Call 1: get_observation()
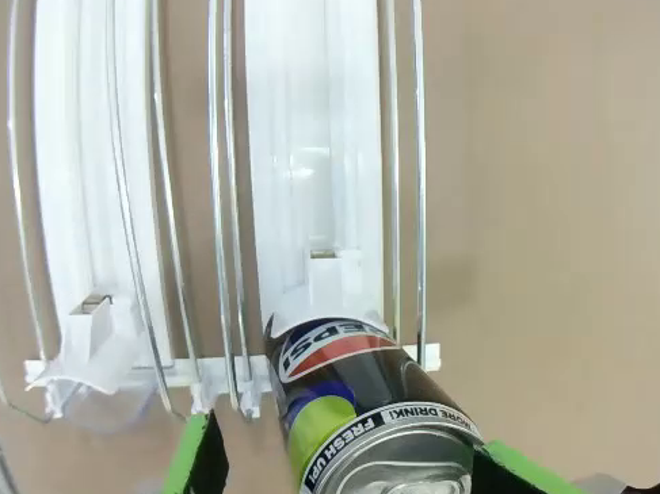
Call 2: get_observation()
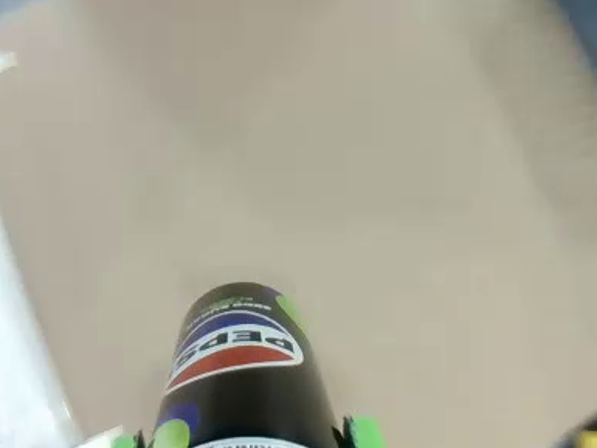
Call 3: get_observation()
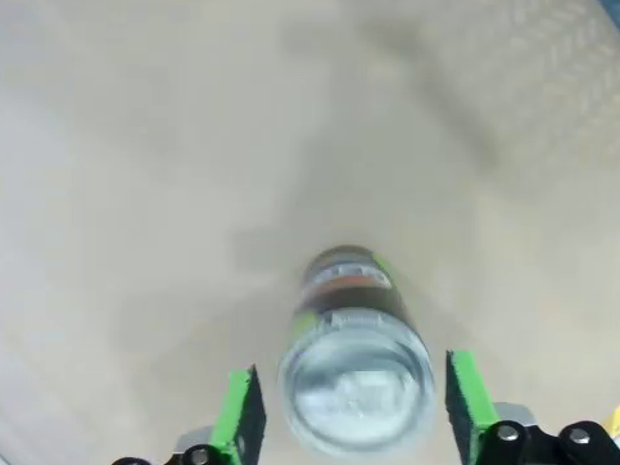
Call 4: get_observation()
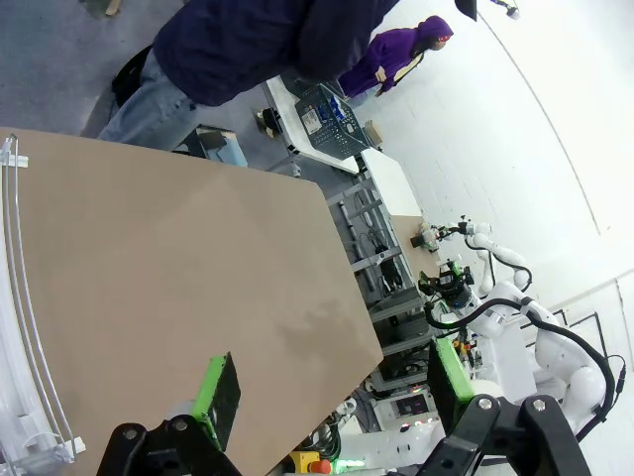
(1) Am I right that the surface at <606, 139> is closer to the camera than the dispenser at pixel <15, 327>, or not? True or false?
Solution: false
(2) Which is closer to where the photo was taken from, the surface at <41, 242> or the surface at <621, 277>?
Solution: surface at <41, 242>
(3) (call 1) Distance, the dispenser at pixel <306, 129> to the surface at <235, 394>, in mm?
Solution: 148
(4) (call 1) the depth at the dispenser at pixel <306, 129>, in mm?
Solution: 237
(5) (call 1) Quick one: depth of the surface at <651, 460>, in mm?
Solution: 310
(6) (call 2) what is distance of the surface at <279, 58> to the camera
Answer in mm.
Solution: 497
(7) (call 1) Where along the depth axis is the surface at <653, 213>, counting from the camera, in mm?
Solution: 265
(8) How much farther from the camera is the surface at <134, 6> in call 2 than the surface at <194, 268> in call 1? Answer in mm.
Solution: 237
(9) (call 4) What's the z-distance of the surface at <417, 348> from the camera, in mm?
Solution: 2462
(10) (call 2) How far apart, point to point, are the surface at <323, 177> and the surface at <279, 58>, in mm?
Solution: 117
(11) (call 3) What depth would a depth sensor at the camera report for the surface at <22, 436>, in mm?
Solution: 323
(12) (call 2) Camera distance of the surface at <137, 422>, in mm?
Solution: 423
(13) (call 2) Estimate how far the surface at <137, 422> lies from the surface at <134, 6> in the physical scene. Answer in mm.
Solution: 374
